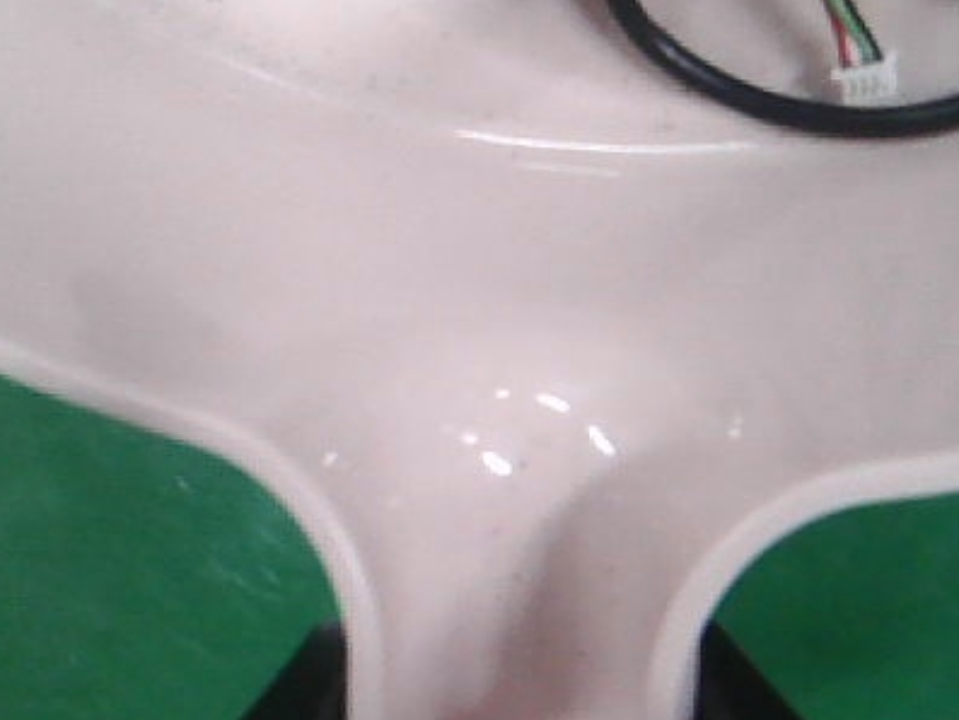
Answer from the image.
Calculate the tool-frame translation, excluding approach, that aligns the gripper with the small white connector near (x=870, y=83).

right: 4.3cm; up: 5.5cm

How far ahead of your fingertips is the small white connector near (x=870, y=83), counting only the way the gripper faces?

4.8cm

